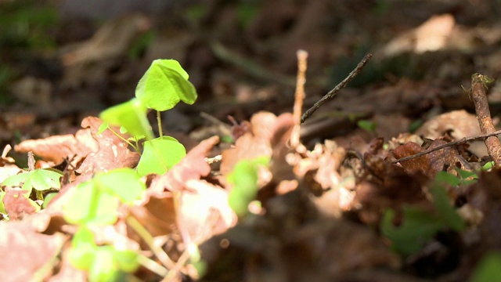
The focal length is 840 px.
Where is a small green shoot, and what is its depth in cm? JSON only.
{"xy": [102, 197], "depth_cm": 31.0}
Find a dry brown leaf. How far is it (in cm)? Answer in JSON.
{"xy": [61, 146], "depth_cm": 39.9}
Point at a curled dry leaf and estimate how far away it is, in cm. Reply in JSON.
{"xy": [430, 159], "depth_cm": 38.2}
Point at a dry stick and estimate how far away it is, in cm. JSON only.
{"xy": [299, 95], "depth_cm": 33.4}
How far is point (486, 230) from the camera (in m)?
0.29
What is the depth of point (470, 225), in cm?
30.4
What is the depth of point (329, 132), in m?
0.50
